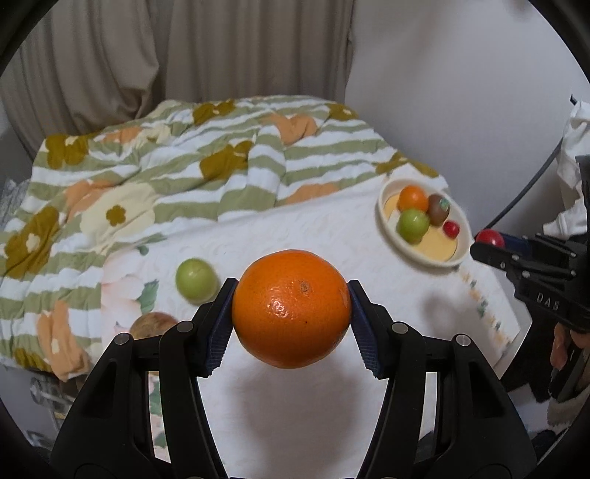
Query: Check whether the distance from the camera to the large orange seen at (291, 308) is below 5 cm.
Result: No
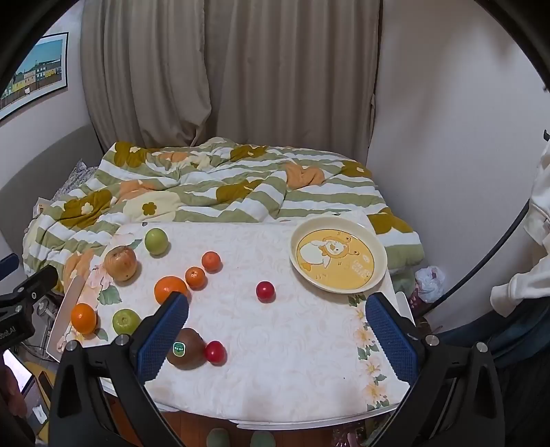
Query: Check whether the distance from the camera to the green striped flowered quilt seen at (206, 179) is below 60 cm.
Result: No
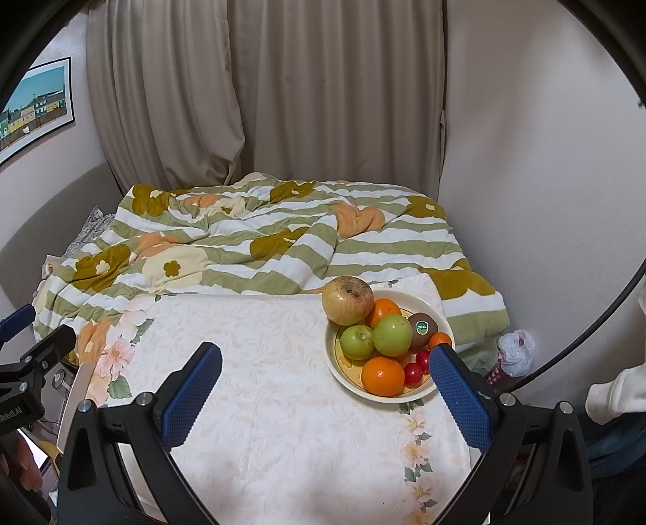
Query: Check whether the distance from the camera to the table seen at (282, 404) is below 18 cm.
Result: No
